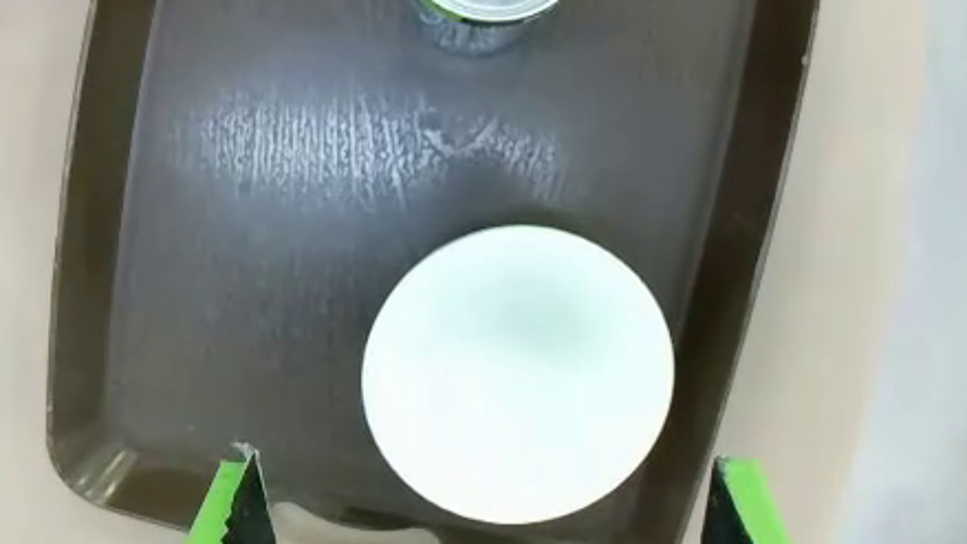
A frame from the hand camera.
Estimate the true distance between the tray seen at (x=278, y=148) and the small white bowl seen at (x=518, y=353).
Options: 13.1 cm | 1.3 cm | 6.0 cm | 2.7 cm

13.1 cm

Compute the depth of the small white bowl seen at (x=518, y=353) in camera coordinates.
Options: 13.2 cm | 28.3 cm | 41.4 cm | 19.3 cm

28.3 cm

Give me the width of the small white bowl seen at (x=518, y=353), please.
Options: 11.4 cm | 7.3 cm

11.4 cm

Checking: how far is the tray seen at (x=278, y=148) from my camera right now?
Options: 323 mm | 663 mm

323 mm

